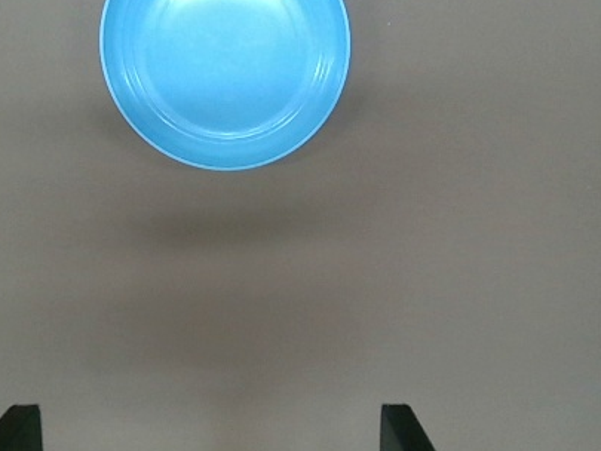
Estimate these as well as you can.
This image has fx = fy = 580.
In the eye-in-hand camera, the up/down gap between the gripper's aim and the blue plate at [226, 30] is seven inches up.
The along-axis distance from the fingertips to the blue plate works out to thirteen inches.
